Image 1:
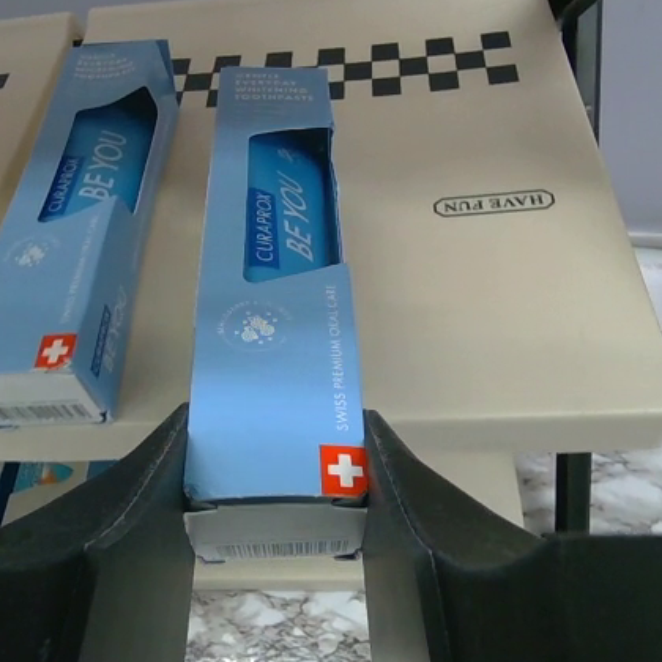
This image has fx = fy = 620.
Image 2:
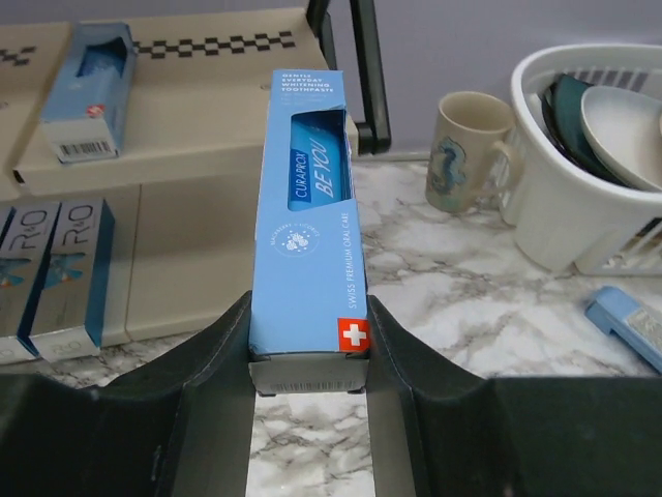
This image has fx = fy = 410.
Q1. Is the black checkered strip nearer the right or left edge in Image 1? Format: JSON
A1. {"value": "right"}

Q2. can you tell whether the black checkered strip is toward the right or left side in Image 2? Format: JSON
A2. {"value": "left"}

